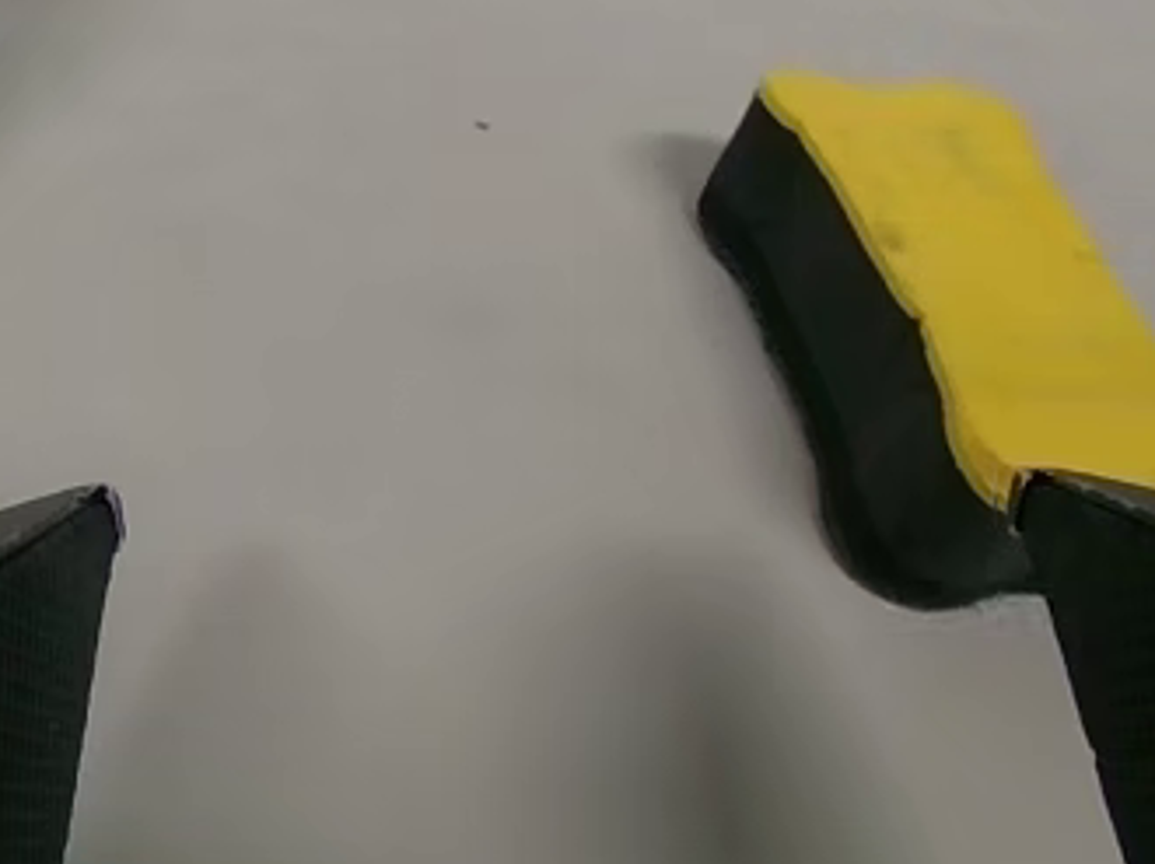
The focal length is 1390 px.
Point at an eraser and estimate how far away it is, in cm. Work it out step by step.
Location: (964, 309)
Edges: (788, 383), (1101, 252)
Size in the image = √((1101 - 788)² + (383 - 252)²) = 339 px
Physical size ≈ 3.6 cm
Depth = focal length · physical size / size in the image = 1390 · 3.6 / 339 = 14.8 cm
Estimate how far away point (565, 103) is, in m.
0.184
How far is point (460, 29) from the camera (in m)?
0.189
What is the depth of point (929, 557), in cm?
13.5
